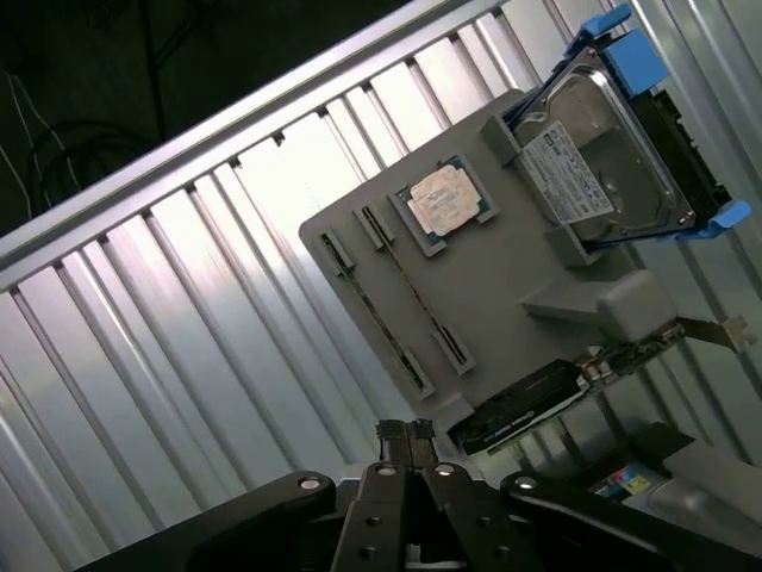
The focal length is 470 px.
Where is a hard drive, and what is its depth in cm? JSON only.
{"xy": [614, 167], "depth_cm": 24.5}
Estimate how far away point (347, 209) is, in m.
0.36
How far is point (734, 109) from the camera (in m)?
0.38
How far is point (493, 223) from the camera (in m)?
0.36
